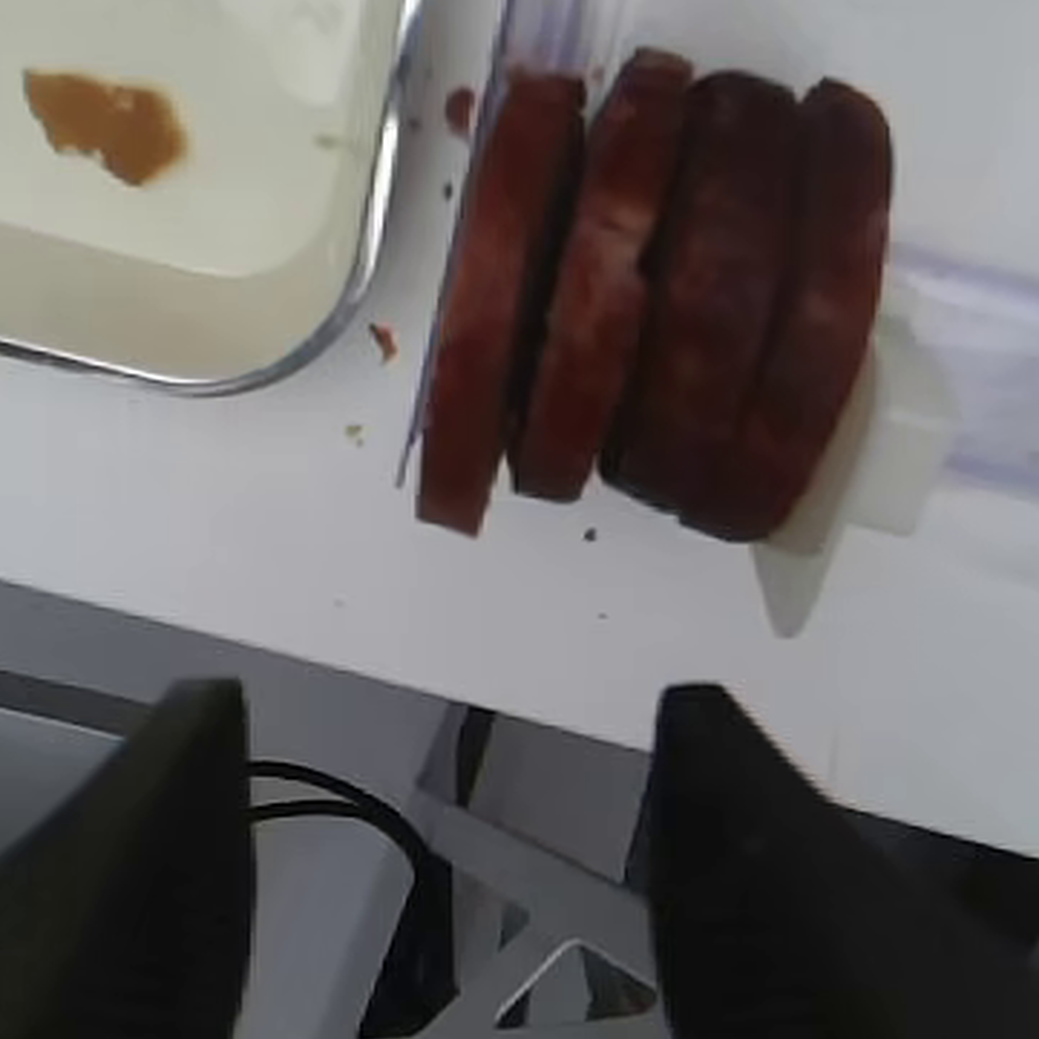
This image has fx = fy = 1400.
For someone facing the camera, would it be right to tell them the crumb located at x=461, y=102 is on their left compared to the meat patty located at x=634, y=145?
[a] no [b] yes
[a]
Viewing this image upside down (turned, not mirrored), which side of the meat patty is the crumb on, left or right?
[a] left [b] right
[b]
